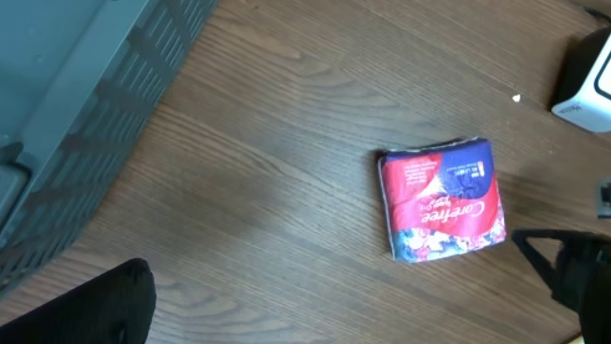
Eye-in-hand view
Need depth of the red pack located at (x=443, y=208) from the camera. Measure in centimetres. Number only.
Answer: 44.4
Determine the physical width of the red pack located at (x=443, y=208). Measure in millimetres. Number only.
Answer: 129
